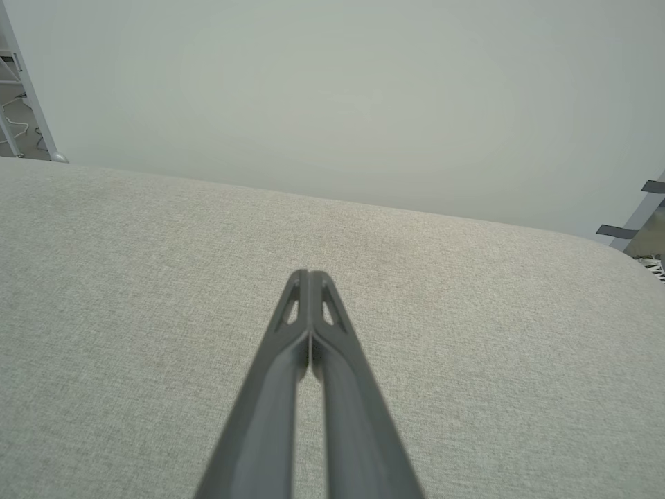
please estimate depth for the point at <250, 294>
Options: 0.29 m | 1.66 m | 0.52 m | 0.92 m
0.29 m
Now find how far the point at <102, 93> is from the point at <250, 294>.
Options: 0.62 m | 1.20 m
0.62 m
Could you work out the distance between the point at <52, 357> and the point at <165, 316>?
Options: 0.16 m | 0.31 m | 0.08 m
0.08 m
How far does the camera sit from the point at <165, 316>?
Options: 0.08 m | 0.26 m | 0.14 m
0.26 m
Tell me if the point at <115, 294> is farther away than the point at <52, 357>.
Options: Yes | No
Yes
